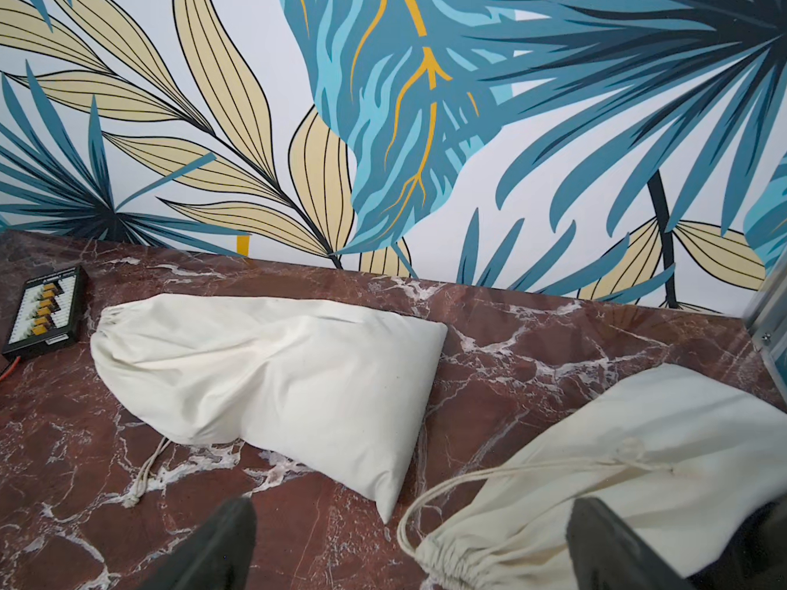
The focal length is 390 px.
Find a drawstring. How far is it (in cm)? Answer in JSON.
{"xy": [137, 492], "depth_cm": 34.1}
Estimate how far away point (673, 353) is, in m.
0.426
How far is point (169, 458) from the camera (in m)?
0.362
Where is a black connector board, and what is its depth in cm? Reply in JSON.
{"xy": [44, 324], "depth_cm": 47.0}
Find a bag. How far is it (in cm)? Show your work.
Location: (309, 378)
Endpoints: (96, 331), (419, 425)
Span in pixels = sqrt((419 - 96)**2 + (425 - 331)**2) = 336 px
Actual span ~ 26.8 cm
Depth = focal length * actual span / span in pixels = 390 * 26.8 / 336 = 31.1 cm
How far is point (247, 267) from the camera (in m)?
0.567
